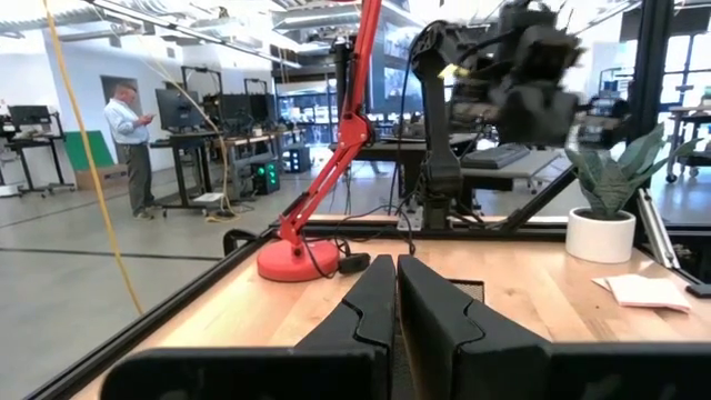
Question: Can you see whether the spot at pixel [270, 86] or the spot at pixel [600, 110] is farther from the camera?
(A) the spot at pixel [270, 86]
(B) the spot at pixel [600, 110]
Answer: (A) the spot at pixel [270, 86]

Question: i need the depth for the spot at pixel [203, 223]
(A) 2.41 metres
(B) 3.79 metres
Answer: (B) 3.79 metres

Question: Estimate how far from the lens the spot at pixel [66, 192] is.
(A) 5.42 metres
(B) 2.47 metres
(C) 11.88 metres
Answer: (A) 5.42 metres

Question: In this picture, how far from the camera is the spot at pixel [289, 331]?
(A) 0.45 metres
(B) 0.11 metres
(C) 0.22 metres
Answer: (A) 0.45 metres

Question: Could you estimate how far the spot at pixel [141, 153] is from the camera?
(A) 4.03 metres
(B) 8.79 metres
Answer: (A) 4.03 metres

Question: How far off is the spot at pixel [650, 261] from whoever took this picture?
(A) 1.50 metres
(B) 0.94 metres
(C) 2.41 metres
(D) 0.58 metres
Answer: (D) 0.58 metres

